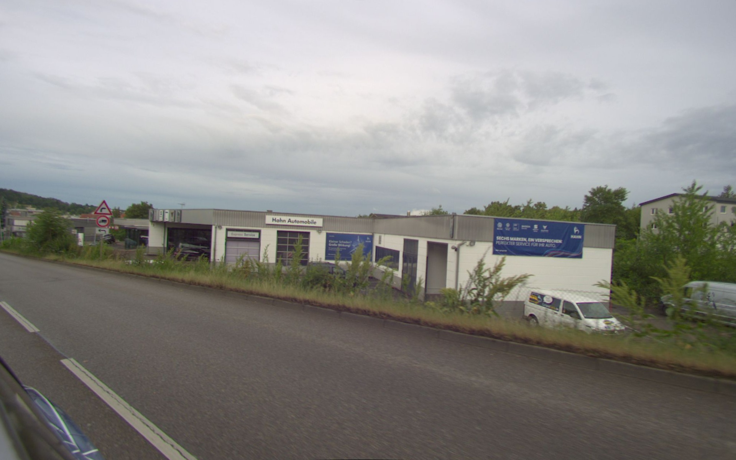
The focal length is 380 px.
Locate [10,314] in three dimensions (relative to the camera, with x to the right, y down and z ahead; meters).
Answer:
(-6.77, 1.60, 7.36)

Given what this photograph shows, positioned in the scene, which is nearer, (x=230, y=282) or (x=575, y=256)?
(x=230, y=282)

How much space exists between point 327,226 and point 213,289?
87.1 ft

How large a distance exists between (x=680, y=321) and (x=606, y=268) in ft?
20.2

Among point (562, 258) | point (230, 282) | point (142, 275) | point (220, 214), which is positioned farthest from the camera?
point (220, 214)

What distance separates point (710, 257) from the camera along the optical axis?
27603mm

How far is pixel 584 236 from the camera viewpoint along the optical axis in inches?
889

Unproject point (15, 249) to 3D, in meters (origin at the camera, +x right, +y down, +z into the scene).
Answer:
(-32.24, 1.90, 35.54)

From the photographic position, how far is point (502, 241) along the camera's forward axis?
70.0ft

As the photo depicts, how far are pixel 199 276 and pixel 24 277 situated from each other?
8.50 meters

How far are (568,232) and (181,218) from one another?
3559 cm

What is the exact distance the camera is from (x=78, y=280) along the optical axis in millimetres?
13273

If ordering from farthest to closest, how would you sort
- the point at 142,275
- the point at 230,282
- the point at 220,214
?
the point at 220,214
the point at 142,275
the point at 230,282

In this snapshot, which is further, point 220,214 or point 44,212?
point 220,214

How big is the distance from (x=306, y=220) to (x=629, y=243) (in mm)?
27828

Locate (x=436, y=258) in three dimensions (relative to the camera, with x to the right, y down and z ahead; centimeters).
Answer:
(500, 192, 2564)

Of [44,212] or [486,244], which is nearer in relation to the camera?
[486,244]

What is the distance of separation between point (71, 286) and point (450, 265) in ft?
55.2

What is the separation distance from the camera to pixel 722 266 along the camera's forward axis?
25.6 meters

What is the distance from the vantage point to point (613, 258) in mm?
23163

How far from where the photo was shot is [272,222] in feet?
115

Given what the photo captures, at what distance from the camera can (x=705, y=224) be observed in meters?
27.2

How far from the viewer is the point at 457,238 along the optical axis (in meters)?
20.7
